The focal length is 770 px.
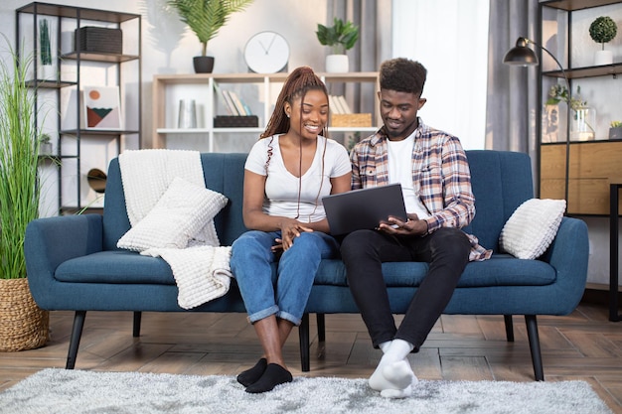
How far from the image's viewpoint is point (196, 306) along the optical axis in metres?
2.51

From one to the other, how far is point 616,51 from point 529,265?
226 centimetres

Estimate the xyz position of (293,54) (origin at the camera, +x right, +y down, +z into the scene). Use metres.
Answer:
(-0.12, -1.04, 5.27)

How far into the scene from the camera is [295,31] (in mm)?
5293

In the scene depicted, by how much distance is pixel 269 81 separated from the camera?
520 cm

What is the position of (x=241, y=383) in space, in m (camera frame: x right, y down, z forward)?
(-0.21, 0.53, 2.30)

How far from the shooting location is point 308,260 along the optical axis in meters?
2.40

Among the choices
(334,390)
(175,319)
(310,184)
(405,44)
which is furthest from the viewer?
(405,44)

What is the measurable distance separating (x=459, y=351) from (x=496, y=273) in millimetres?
586

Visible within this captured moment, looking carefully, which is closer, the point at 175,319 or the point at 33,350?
the point at 33,350

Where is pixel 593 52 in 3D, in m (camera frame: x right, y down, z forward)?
(1.58, -0.87, 4.33)

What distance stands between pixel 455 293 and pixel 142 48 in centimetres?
354

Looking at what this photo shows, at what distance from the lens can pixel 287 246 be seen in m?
2.51

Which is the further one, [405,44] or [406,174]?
[405,44]

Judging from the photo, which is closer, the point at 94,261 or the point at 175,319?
the point at 94,261

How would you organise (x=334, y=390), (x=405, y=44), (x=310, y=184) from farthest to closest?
(x=405, y=44) > (x=310, y=184) > (x=334, y=390)

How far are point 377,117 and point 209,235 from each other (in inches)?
88.5

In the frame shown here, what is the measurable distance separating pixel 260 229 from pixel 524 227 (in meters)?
0.92

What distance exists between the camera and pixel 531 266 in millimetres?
2482

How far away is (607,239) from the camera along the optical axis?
4.30 meters

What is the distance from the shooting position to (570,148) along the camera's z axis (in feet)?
13.3

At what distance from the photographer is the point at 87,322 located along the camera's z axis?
144 inches

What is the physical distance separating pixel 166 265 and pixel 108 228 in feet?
2.01
